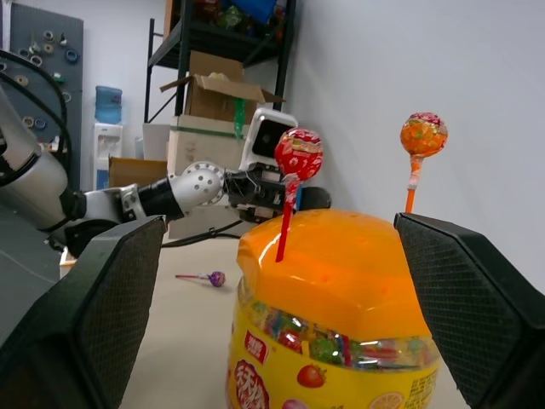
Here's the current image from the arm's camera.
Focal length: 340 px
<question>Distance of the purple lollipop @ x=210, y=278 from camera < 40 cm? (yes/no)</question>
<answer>No</answer>
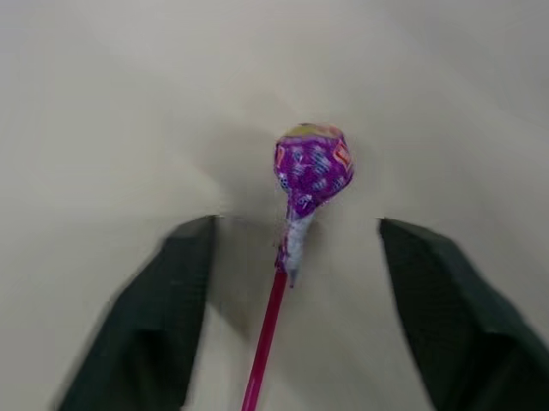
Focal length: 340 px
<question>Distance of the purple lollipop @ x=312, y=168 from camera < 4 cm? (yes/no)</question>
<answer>No</answer>
